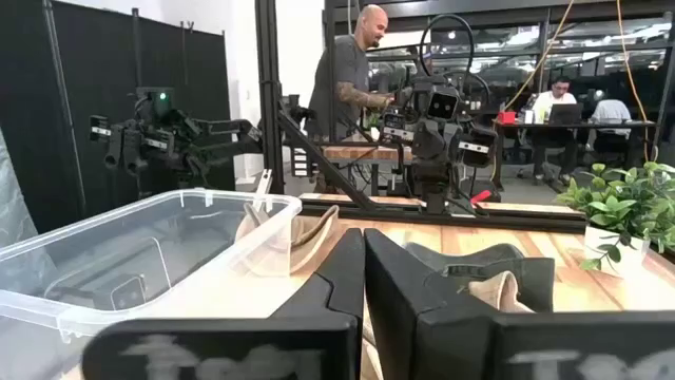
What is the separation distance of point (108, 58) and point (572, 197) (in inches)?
112.52

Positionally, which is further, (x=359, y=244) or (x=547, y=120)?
(x=547, y=120)

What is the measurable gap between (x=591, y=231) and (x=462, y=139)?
9.07 inches

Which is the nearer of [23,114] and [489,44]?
[23,114]

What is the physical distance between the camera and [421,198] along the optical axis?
760 millimetres

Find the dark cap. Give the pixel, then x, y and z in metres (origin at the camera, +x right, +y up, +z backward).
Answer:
[480,263], at (0.211, -0.109, -0.502)

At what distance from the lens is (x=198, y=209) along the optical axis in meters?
0.438

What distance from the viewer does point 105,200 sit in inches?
101.03

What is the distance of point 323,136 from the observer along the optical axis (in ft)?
6.705

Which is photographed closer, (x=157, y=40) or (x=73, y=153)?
(x=73, y=153)

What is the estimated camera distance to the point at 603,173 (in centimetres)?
51.9

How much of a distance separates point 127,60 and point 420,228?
2689 mm

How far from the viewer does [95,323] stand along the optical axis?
18.6 centimetres

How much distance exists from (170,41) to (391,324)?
333.9 cm

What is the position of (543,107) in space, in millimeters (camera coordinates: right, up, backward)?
(2385, 939, -3919)

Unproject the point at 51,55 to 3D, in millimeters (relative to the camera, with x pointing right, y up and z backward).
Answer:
(-1787, 837, -2136)

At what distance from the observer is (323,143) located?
1.971 m

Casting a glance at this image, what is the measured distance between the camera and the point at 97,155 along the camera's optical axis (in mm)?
2477
